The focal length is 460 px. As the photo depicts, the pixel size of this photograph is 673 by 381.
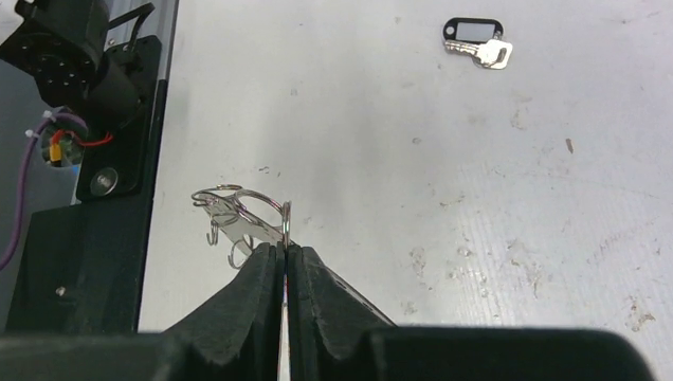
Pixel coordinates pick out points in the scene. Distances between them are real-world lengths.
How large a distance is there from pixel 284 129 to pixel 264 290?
0.327 meters

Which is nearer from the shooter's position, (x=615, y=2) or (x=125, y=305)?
(x=125, y=305)

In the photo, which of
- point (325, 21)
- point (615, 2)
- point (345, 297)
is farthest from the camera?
point (325, 21)

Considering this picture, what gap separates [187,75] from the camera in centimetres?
47.5

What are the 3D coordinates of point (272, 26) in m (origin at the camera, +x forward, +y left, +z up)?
(0.479, 0.068, 0.171)

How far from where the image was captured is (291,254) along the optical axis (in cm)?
13.1

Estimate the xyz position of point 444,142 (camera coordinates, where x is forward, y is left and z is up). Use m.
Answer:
(0.374, -0.085, 0.038)

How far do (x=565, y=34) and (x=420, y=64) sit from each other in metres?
0.117

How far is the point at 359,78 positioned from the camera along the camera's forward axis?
0.422 m

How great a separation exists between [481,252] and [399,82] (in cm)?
16.7

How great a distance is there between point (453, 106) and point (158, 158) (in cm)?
27.7

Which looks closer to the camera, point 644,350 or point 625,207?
point 644,350

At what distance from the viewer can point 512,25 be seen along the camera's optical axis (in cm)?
41.2

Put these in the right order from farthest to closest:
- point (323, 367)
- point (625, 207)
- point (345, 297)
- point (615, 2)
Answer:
point (615, 2)
point (625, 207)
point (345, 297)
point (323, 367)

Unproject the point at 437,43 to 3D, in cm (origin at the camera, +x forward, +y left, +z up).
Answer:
(42.0, -8.9, 13.0)

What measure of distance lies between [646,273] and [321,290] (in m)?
0.284

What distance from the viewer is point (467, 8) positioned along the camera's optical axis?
431 millimetres

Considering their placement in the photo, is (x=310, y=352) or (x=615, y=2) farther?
(x=615, y=2)

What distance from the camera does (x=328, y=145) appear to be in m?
0.396

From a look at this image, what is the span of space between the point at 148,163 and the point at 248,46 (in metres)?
0.159

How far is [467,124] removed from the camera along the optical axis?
14.86 inches

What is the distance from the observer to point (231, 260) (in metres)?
0.364

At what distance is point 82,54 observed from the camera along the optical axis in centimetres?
35.1
